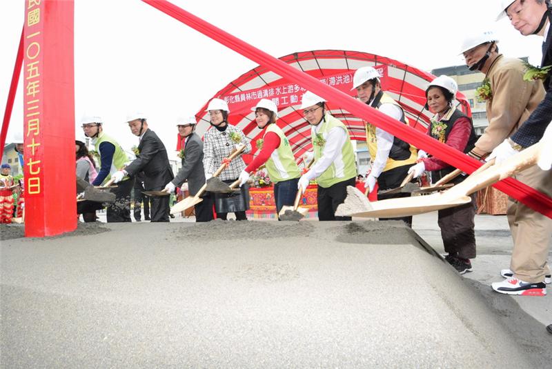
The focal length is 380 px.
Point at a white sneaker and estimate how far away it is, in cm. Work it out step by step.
Position in the image: (519, 287)
Endpoints: (490, 285), (546, 290)
Apparent size = sqrt((546 - 490)^2 + (290 - 285)^2) = 56 px
True size: about 33.5 cm
Distance = focal length * true size / apparent size = 380 * 33.5 / 56 = 227.3 cm
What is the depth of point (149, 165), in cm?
379.7
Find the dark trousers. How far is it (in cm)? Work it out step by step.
Position in the image: (459, 229)
Endpoints: (458, 206), (459, 256)
Apparent size = sqrt((459 - 458)^2 + (256 - 206)^2) = 50 px
True size: about 38.2 cm
Distance = focal length * true size / apparent size = 380 * 38.2 / 50 = 290.3 cm
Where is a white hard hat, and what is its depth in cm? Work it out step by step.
Position in the image: (477, 40)
Endpoints: (460, 47), (494, 33)
Apparent size = sqrt((494 - 460)^2 + (47 - 33)^2) = 37 px
True size: about 24.9 cm
Distance = focal length * true size / apparent size = 380 * 24.9 / 37 = 255.7 cm
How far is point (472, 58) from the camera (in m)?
2.627
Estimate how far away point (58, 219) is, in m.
2.436
